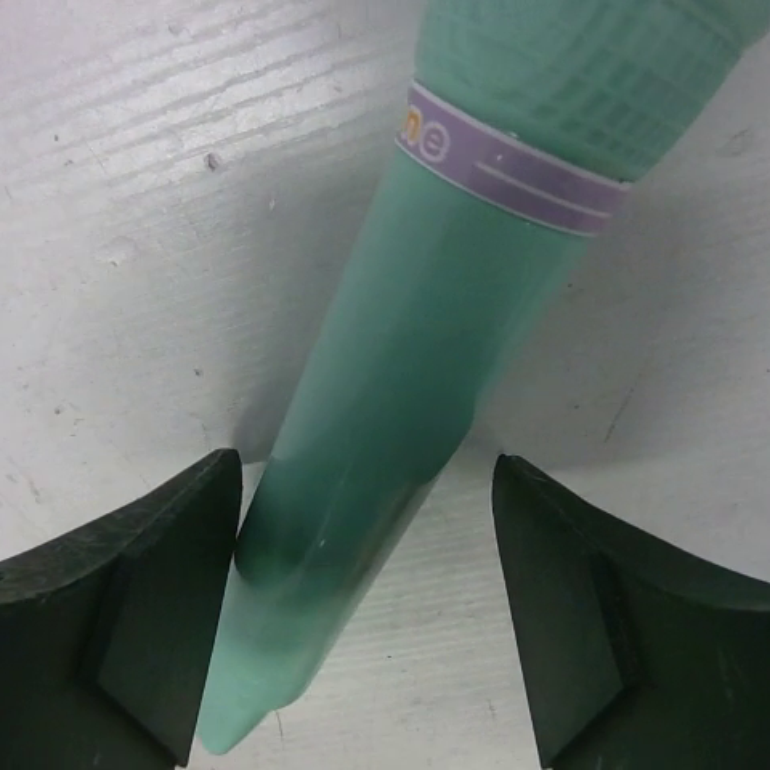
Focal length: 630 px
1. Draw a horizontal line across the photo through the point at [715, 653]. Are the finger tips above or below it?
above
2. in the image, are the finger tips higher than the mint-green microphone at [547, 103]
no
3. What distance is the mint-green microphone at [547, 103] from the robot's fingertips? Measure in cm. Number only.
9.1
